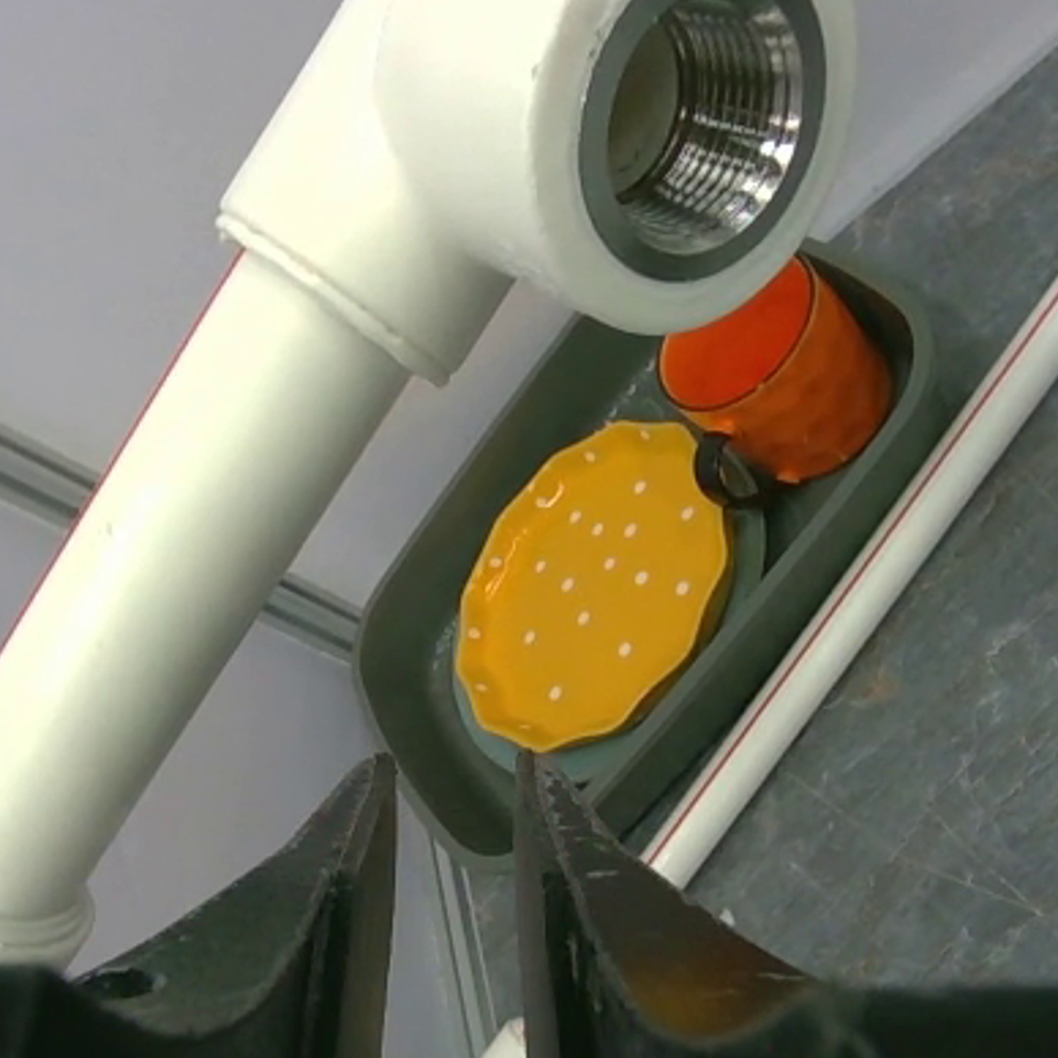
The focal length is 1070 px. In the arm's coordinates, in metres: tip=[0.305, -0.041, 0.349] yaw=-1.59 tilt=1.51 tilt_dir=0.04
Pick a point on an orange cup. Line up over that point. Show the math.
Orange cup: pixel (786, 377)
Spot straight below the gripper: (454, 776)
Offset right in the image ≈ -0.032 m (measured parallel to the ground, though from here the point appears right of the landing spot)
Offset up in the image ≈ 0.302 m
Image right, in the arm's axes = (cos(yaw), sin(yaw)) = (cos(-1.59), sin(-1.59)) = (-0.019, -1.000)
Image up, in the arm's axes = (-sin(yaw), cos(yaw)) = (1.000, -0.019)
Move = offset right × image right + offset up × image up = -0.032 × (-0.019, -1.000) + 0.302 × (1.000, -0.019) = (0.303, 0.026) m
Target = tip + move = (0.305, -0.041) + (0.303, 0.026) = (0.608, -0.015) m
Distance to move = √(0.303² + 0.026²) = 0.304 m
Already lined up (within 0.02 m)? 0.304 ≥ 0.02, so no
